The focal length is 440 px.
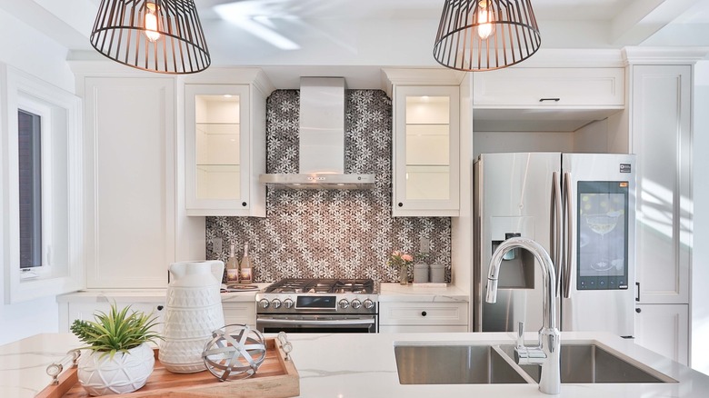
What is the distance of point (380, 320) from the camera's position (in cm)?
278

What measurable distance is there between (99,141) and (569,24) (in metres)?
3.16

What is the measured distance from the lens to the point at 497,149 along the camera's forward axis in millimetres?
3373

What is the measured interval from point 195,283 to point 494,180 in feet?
6.08

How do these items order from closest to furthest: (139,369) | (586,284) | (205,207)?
(139,369) → (586,284) → (205,207)

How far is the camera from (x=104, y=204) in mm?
2877

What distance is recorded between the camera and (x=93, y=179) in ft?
9.41

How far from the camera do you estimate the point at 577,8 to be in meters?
2.74

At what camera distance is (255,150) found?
310 cm

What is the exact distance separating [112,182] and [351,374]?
90.3 inches

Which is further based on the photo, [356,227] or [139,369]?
[356,227]

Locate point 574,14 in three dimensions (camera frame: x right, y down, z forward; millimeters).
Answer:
(1395, -1171, 2811)

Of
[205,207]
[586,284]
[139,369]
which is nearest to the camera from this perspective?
[139,369]

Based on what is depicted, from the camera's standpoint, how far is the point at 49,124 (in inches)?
107

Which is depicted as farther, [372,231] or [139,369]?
[372,231]

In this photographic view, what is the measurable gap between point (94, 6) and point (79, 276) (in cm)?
167

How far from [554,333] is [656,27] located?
2421mm

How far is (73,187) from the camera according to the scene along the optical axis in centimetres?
280

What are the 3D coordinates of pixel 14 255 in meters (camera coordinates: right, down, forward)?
(-1.75, 0.29, 2.29)

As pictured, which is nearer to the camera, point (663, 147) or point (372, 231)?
point (663, 147)

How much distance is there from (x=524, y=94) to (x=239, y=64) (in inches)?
71.5

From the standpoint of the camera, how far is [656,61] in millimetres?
2646

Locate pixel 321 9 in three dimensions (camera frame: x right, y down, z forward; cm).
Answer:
(-21, -118, 277)
